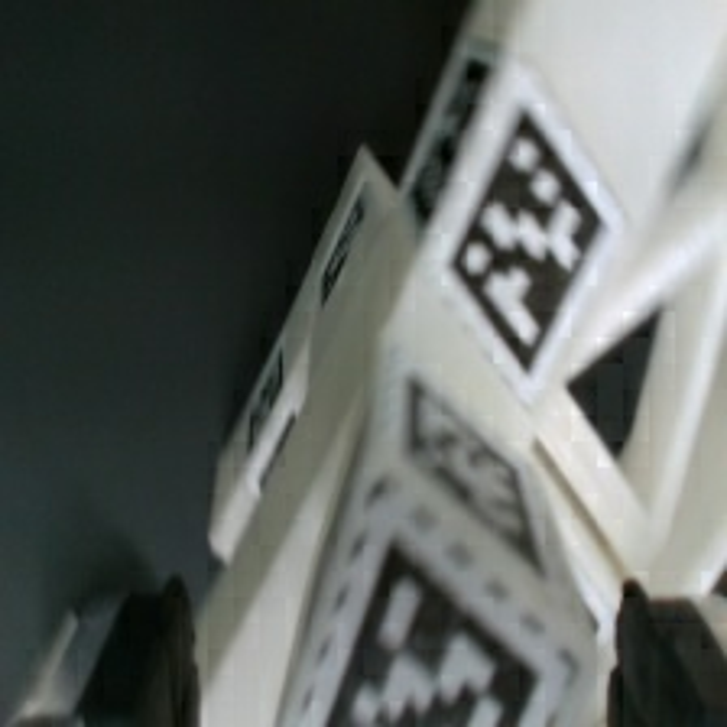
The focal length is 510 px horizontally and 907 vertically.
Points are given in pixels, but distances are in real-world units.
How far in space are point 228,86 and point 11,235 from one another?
8.3cm

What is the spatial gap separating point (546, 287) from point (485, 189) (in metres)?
0.015

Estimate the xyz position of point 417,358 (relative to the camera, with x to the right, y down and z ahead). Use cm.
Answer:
(0.9, 0.0, 9.0)

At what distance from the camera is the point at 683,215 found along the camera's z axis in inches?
4.04

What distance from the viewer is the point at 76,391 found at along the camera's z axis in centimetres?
19.6

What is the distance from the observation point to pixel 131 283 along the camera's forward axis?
0.188m

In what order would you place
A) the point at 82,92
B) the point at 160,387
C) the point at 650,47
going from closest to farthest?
the point at 650,47, the point at 82,92, the point at 160,387

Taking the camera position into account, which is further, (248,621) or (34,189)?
(34,189)

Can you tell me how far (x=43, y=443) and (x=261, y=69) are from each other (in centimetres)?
11.8

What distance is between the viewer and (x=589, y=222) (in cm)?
8.6

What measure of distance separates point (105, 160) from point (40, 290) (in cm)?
3.8

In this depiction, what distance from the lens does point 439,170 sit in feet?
0.306

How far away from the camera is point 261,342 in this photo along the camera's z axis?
0.645ft

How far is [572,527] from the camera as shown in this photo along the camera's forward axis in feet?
0.361

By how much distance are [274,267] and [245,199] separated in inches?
0.68

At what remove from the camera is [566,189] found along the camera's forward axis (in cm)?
8.5

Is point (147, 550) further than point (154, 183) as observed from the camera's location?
Yes

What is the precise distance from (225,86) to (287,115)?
2.1 centimetres

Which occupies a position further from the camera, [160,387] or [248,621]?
[160,387]

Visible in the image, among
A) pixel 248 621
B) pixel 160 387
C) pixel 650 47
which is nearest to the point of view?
pixel 650 47

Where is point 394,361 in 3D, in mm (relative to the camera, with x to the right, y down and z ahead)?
(4, 0, 89)

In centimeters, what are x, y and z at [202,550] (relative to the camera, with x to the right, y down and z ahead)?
(-6.9, 4.5, 21.5)

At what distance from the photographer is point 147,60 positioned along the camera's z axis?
172mm
